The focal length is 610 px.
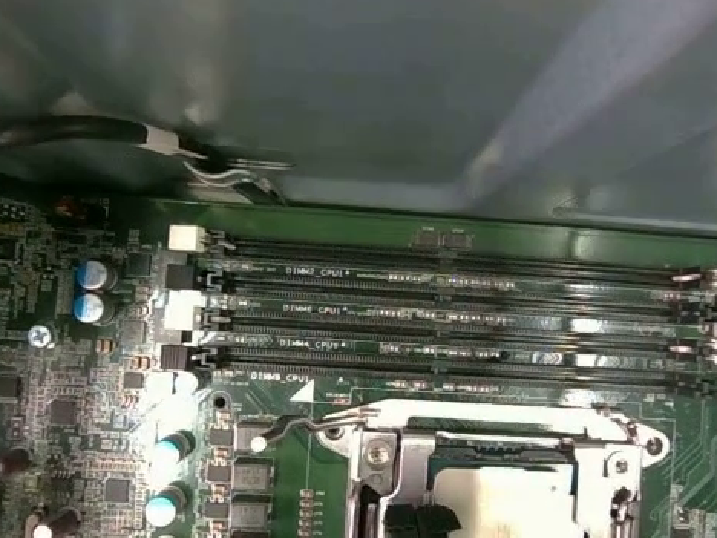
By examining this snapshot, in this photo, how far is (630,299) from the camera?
6.86 inches

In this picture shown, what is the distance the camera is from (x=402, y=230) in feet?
0.57

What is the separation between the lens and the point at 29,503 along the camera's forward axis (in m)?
0.17

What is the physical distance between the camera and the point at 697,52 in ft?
0.24

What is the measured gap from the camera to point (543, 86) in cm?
9.3

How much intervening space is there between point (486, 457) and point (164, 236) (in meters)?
0.11

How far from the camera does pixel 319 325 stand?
0.17 m

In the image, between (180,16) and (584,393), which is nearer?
(180,16)

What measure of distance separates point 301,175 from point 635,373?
0.364ft

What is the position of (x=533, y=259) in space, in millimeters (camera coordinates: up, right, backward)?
(3, 51, -175)

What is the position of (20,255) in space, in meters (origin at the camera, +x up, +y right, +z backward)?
(0.004, -0.094, -0.171)

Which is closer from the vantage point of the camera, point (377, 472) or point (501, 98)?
point (501, 98)

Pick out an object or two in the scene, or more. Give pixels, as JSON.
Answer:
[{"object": "thin wire lever", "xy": [287, 425]}]

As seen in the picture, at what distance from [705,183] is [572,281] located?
0.05m

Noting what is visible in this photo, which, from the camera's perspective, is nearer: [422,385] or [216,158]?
[216,158]

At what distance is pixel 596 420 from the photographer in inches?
6.73

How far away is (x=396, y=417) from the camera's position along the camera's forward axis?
0.17 meters

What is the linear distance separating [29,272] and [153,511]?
0.243ft
